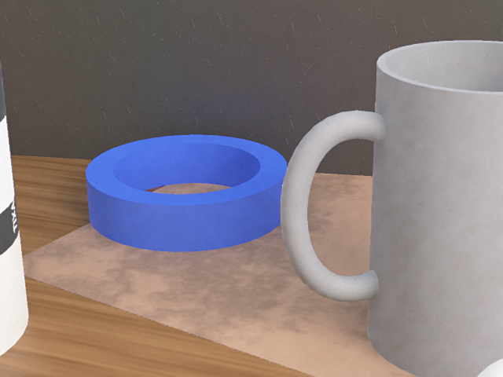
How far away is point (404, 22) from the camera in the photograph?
1.680ft

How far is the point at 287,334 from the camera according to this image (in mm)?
385

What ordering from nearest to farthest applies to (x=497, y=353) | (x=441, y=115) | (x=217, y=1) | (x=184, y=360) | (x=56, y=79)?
(x=441, y=115) < (x=497, y=353) < (x=184, y=360) < (x=217, y=1) < (x=56, y=79)

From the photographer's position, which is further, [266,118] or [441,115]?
[266,118]

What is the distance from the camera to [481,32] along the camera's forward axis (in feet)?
1.66

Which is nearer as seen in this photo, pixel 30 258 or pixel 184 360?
pixel 184 360

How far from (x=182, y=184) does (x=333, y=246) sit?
114 mm

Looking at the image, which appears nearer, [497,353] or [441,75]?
[497,353]

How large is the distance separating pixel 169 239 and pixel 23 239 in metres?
0.08

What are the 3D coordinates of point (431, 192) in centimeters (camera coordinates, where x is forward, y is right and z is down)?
(32.8, 6.1, 0.1)

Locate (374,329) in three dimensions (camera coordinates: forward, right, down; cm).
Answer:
(37.2, 4.8, 5.5)

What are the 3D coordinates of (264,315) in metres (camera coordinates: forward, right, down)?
(0.399, 0.005, 0.053)

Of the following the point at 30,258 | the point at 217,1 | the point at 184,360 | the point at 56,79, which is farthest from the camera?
the point at 56,79

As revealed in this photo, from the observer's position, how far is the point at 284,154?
0.55m

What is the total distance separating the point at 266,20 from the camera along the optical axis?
20.71 inches

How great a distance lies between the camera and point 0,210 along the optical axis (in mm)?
360

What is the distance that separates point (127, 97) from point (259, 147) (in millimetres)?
90

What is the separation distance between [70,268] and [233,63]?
16.2cm

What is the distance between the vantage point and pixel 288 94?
21.23 inches

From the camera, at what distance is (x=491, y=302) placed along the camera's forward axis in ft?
1.10

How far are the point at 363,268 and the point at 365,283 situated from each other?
0.254 ft

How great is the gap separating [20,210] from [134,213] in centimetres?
8.4

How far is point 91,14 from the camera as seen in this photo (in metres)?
0.55
